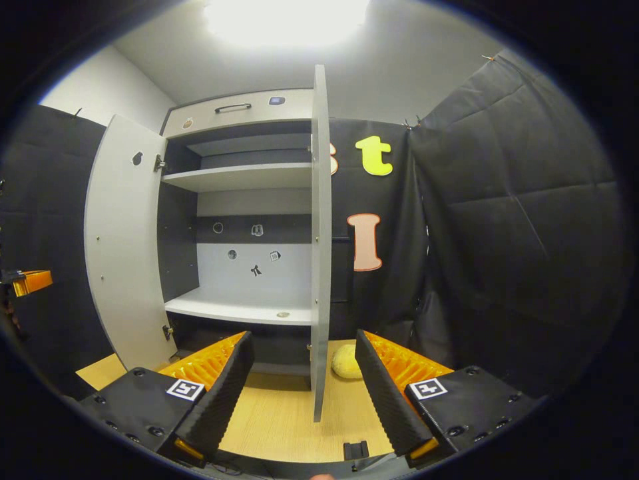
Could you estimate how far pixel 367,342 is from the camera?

~12.1 centimetres

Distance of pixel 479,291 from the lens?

~56.6 centimetres

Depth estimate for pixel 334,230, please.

~99.0 centimetres

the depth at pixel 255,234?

~73.9 centimetres

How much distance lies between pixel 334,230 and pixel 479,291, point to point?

~69.1 centimetres

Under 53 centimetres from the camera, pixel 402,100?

no

